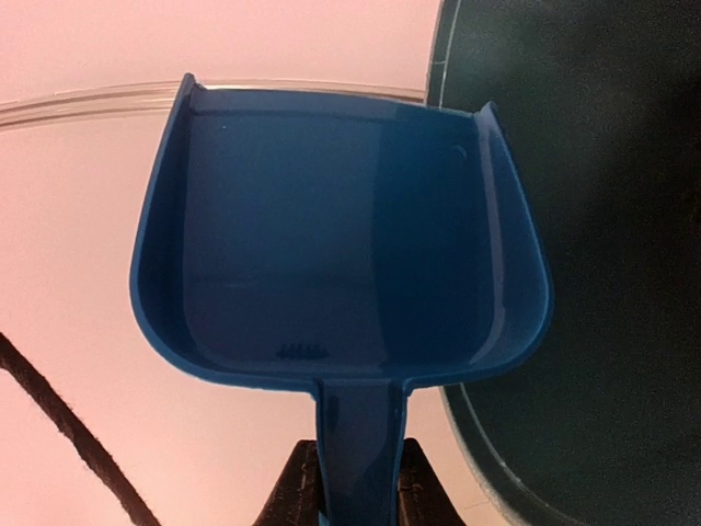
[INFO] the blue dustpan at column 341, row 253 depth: 0.117 m
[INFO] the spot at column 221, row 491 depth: 0.308 m
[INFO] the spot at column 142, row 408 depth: 0.323 m
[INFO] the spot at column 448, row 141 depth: 0.137 m
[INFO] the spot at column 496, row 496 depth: 0.100 m
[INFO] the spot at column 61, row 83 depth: 0.381 m
